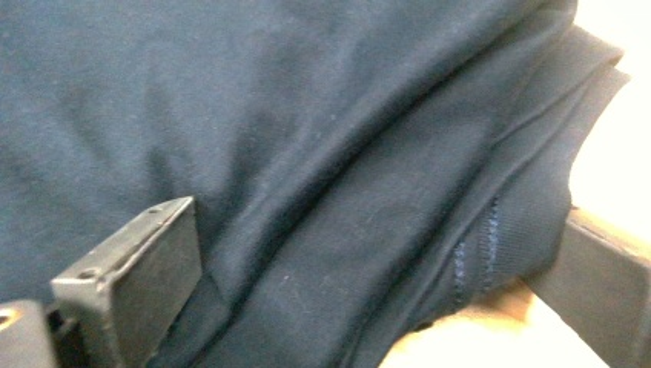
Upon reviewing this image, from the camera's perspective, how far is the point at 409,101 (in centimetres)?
8.5

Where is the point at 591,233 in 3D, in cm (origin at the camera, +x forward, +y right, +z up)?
(6.9, 5.6, -1.0)

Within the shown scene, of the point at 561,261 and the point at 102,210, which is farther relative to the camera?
the point at 102,210

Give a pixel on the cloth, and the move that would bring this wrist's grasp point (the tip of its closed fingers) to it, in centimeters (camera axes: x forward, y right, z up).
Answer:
[307,115], offset (-2.0, -1.4, 2.7)

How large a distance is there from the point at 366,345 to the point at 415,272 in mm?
21

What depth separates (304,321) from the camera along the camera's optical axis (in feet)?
0.263

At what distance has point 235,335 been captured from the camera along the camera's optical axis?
0.273 ft

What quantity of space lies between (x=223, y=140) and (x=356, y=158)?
3.8 cm

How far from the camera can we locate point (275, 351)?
80mm

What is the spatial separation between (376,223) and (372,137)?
0.022 metres

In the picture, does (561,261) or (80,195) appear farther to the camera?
(80,195)

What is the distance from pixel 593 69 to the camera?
0.292 ft

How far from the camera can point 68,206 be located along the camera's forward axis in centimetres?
9.7

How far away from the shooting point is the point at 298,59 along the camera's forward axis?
9.7cm

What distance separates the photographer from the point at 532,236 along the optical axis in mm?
78

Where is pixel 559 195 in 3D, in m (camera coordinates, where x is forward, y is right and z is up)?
(0.079, 0.056, -0.003)

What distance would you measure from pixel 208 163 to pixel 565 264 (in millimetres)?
92
